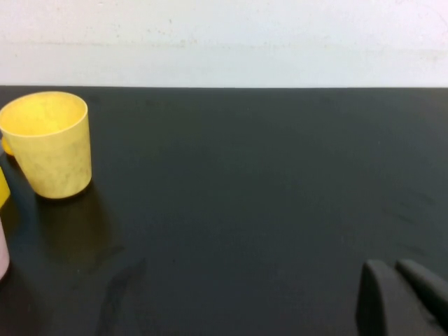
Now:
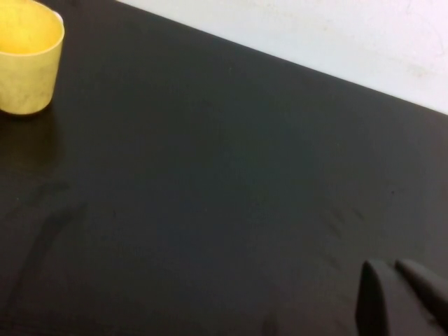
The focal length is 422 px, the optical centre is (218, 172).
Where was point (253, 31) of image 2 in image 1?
[259, 72]
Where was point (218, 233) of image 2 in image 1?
[286, 252]
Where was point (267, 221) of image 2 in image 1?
[334, 228]
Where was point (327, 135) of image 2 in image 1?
[364, 136]
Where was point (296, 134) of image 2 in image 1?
[333, 144]
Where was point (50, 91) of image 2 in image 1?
[88, 167]
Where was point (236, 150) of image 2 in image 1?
[278, 173]
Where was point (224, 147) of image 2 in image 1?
[265, 173]
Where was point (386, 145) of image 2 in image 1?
[430, 129]
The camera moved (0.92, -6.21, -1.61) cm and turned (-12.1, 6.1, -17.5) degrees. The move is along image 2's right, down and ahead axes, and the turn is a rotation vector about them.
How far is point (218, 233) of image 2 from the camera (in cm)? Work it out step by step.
Match in image 1: (286, 252)
Lens distortion: small
Without the rotation = (286, 252) rotated by (12.1, -6.1, 17.5) degrees = (227, 172)
Shift in y = 172 - 233 = -61 px
Pixels from centre = 172 - 172 = 0 px
Depth = (focal length * move down - pixels from centre * move ahead) / shift = (422 * (-6.21) - 0 * (-1.61)) / (-61) = (-2620.62 - 0) / (-61) = -2620.62 / (-61) = 43.0 cm
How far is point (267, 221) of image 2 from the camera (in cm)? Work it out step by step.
Match in image 1: (334, 228)
Lens distortion: small
Without the rotation = (334, 228) rotated by (12.1, -6.1, 17.5) degrees = (278, 164)
Shift in y = 164 - 221 = -57 px
Pixels from centre = 164 - 172 = -8 px
Depth = (focal length * move down - pixels from centre * move ahead) / shift = (422 * (-6.21) - (-8) * (-1.61)) / (-57) = (-2620.62 - 12.88) / (-57) = -2633.5 / (-57) = 46.2 cm
